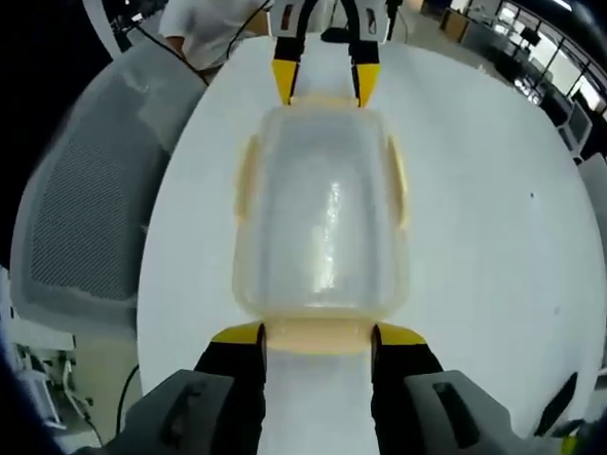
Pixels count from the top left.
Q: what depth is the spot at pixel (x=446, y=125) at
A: 26 centimetres.
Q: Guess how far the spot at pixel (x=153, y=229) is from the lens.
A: 22 centimetres.
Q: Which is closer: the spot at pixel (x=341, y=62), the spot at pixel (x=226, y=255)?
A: The spot at pixel (x=226, y=255).
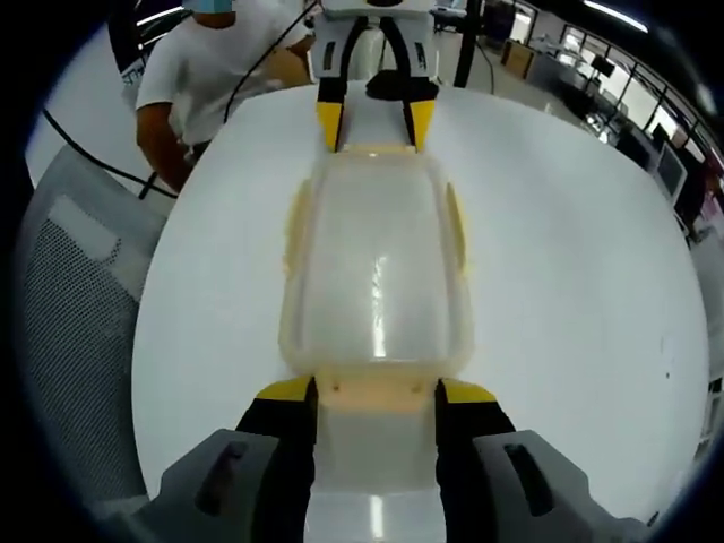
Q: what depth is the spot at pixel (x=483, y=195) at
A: 18 centimetres.
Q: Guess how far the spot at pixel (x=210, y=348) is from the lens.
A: 13 centimetres.
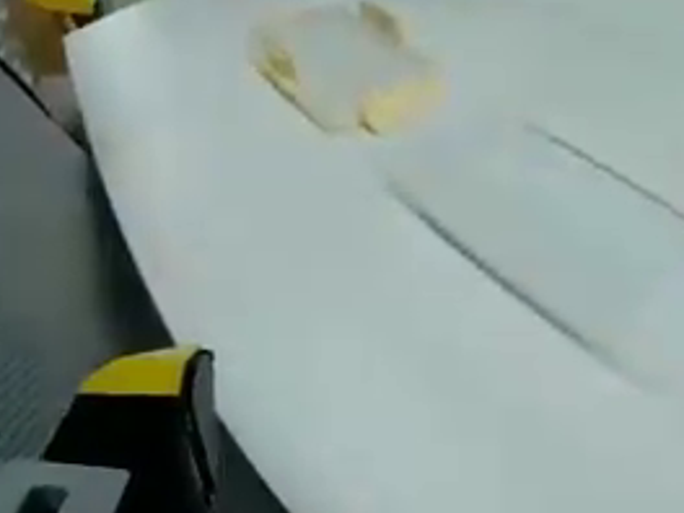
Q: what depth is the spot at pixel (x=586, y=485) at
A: 20 centimetres.
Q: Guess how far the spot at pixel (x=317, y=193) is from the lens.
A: 34 centimetres.
